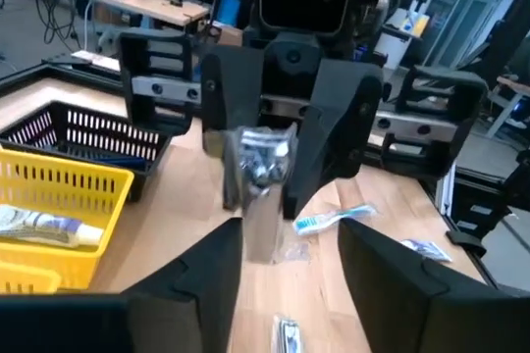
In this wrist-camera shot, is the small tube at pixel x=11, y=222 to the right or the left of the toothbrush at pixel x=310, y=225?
left
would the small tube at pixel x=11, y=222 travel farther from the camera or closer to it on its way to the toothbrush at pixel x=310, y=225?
farther
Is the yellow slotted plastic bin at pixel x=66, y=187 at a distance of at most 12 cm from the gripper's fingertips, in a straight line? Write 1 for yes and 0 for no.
0
